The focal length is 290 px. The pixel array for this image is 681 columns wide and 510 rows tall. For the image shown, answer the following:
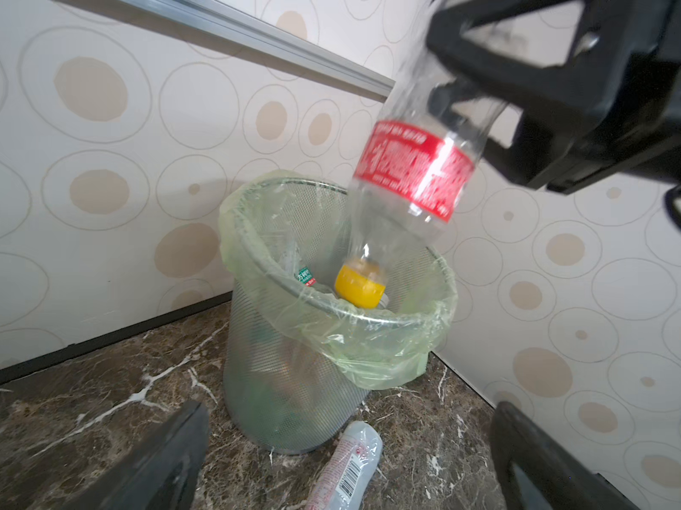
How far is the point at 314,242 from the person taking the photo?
45.9cm

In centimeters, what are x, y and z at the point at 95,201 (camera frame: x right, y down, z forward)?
(-30.4, -6.3, 36.3)

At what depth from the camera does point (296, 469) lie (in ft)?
1.27

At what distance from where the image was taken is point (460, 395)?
1.923 feet

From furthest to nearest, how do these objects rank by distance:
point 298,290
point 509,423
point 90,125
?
point 90,125 > point 298,290 > point 509,423

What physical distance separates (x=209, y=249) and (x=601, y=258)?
2.309ft

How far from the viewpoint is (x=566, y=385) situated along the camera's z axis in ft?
1.84

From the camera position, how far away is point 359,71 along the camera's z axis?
494mm

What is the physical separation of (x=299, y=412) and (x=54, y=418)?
0.29 m

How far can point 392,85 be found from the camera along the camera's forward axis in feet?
1.88

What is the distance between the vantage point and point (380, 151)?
0.471ft

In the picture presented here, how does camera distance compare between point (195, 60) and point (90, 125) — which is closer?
point (90, 125)

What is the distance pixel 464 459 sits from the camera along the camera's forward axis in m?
0.48

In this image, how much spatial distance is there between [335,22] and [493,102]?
0.42m

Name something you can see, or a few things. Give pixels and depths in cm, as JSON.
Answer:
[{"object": "bin", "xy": [385, 349], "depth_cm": 24.2}, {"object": "bottle", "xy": [412, 177], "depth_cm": 13.8}]

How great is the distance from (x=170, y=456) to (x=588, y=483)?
10.0cm

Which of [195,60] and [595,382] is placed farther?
[595,382]

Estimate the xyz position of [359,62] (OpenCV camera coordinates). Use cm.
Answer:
(3.5, -33.0, 52.1)
